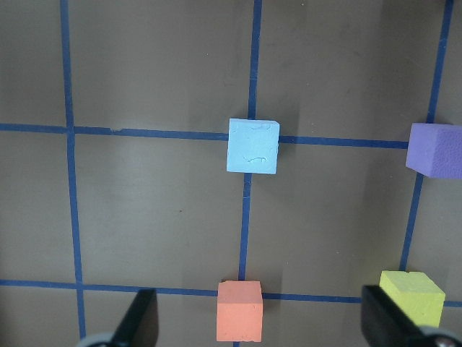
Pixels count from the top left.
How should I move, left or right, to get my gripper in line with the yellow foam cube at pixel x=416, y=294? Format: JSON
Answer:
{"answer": "right"}
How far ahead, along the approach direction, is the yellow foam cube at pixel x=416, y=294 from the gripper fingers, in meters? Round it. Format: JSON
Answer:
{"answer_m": 0.27}
